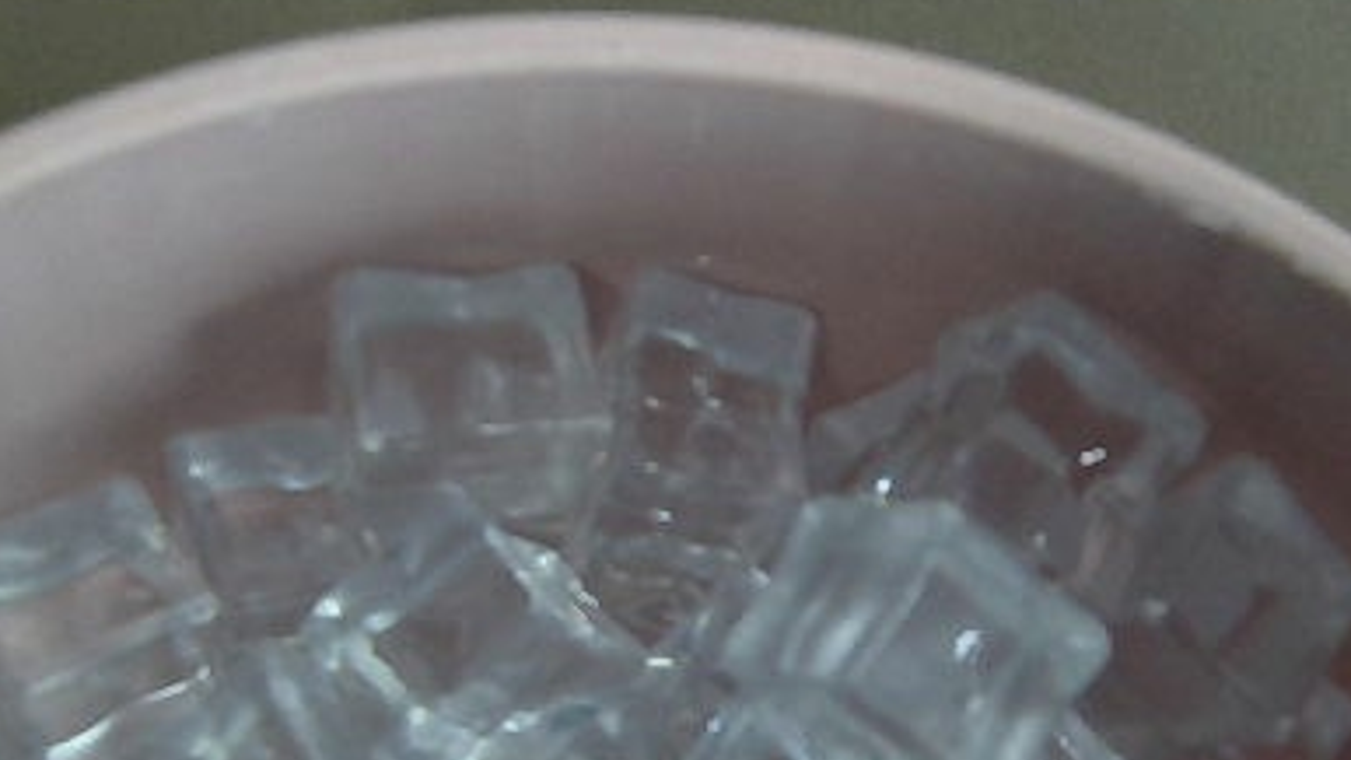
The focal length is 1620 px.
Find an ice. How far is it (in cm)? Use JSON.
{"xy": [897, 607], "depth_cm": 13.7}
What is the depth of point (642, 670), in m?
0.16
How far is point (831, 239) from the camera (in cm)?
14.5
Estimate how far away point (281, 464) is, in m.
0.16
